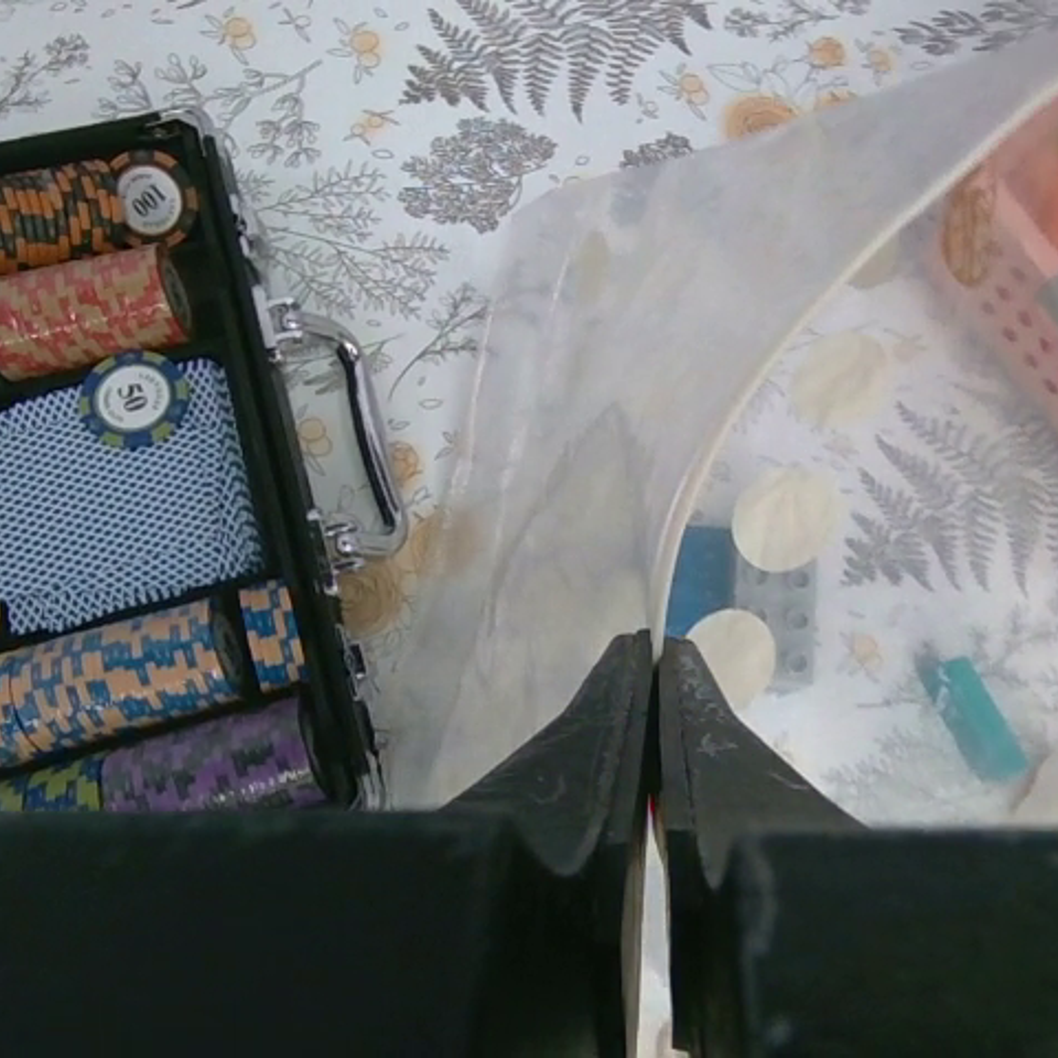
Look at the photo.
The span of the blue-rimmed round chip at pixel (135, 391) from edge to edge is 0.040m.
